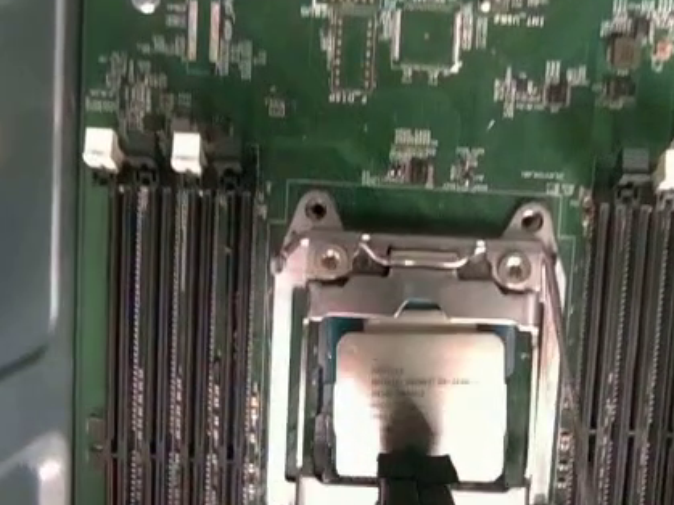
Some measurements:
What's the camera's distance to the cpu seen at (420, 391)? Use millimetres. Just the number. 164
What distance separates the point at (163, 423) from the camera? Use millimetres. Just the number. 176
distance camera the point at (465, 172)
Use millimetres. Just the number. 166
